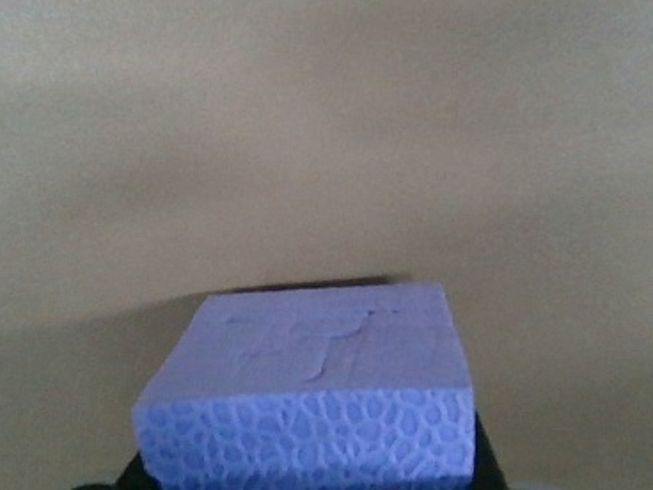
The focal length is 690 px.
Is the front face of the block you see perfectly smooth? No, its front face has a pebbled, cell-like texture.
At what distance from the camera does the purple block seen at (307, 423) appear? 5.1 inches.
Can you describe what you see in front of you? I see a bluish-purple block at the bottom of the view, with a pebbled front face and a flatter top that has some creases or marks. Dark parts show at either side of it. Behind it is a plain tan surface with soft shading.
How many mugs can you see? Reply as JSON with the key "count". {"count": 0}
